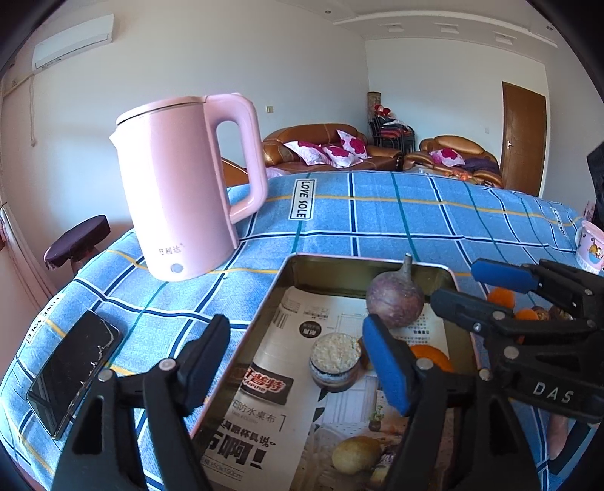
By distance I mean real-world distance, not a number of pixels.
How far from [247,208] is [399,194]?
0.243 meters

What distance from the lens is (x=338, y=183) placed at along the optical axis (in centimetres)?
36.9

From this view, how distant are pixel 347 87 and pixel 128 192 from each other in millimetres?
4057

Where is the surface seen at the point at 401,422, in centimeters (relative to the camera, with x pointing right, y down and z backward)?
(7.0, 10.8, -11.1)

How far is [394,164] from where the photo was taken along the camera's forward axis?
281.1cm

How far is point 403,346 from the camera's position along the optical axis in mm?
83

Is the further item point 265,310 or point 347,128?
point 347,128

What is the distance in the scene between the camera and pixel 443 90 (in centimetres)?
251.6

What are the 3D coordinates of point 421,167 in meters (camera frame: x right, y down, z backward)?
(1.673, -1.206, -2.570)

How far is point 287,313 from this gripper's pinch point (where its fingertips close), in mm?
72

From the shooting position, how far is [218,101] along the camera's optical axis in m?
0.208

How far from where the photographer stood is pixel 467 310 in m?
0.093

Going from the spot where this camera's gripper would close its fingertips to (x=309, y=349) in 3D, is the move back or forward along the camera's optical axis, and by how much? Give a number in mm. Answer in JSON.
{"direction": "forward", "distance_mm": 42}

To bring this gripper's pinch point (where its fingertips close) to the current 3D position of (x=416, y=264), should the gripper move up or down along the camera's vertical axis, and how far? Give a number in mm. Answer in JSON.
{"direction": "up", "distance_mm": 29}

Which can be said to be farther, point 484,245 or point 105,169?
point 105,169

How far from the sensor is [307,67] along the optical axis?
2355 millimetres

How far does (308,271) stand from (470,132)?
4.287 metres

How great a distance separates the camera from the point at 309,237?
30.8 centimetres

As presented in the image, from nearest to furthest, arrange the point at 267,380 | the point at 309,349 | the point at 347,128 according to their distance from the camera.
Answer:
the point at 267,380 → the point at 309,349 → the point at 347,128

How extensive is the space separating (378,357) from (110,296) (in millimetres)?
305

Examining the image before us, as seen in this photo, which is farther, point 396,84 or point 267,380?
point 396,84

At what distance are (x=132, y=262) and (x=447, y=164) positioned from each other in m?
3.437

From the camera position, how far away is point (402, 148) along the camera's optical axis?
3174 mm

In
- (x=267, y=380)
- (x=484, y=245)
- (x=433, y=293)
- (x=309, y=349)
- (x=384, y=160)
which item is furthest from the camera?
(x=384, y=160)

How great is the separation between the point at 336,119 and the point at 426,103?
1.754 meters

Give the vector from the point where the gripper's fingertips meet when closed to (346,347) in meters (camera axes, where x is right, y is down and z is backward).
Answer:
(0.033, 0.023, -0.008)

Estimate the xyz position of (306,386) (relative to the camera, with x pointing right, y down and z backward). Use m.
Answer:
(0.008, 0.090, -0.145)
